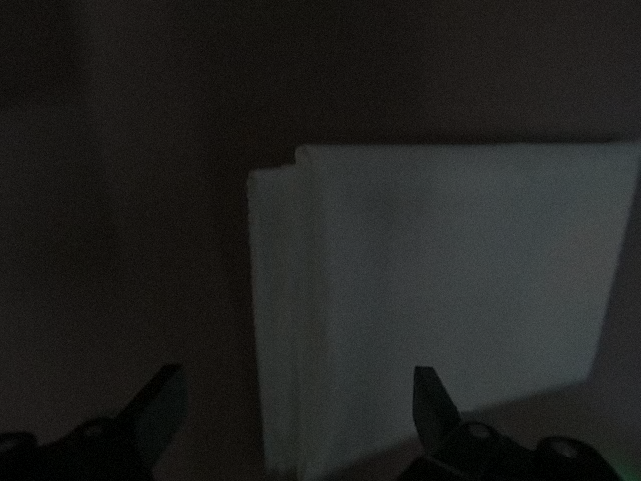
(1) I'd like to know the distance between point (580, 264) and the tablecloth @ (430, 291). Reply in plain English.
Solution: The distance separating point (580, 264) and the tablecloth @ (430, 291) is roughly 19.2 centimeters.
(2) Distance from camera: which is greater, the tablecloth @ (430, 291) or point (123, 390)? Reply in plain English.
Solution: Out of the tablecloth @ (430, 291) and point (123, 390), the one further from the camera is the tablecloth @ (430, 291).
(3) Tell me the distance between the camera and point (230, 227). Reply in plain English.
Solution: The camera's distance to point (230, 227) comes out to 24.0 centimeters.
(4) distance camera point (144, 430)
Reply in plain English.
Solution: Relative to the camera, point (144, 430) sits at a depth of 11.0 centimeters.
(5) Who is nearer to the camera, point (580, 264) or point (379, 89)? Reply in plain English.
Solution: Depth-wise, of point (580, 264) and point (379, 89), the nearer is point (379, 89).
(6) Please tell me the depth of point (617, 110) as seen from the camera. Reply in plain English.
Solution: The z-distance from the camera to point (617, 110) is 34.5 centimeters.
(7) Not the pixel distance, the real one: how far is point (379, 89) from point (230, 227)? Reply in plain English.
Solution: Measured in 3D, the distance from point (379, 89) to point (230, 227) is 13.2 centimeters.
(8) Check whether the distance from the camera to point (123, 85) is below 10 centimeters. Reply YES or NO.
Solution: NO.
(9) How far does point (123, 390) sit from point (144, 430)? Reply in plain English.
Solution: Measured point to point, point (144, 430) and point (123, 390) are 15.4 centimeters apart.
